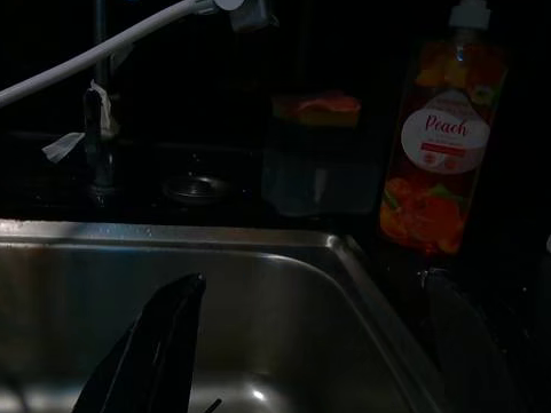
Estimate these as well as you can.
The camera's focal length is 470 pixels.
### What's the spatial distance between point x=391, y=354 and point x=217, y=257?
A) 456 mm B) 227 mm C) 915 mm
B)

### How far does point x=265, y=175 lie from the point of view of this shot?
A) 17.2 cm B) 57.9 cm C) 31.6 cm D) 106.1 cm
B)

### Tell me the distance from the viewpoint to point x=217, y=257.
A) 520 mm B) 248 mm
A)

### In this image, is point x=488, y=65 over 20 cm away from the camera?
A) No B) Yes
B)

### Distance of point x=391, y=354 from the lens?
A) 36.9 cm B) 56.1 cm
A)

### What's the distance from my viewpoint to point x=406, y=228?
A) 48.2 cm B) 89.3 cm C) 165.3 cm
A)

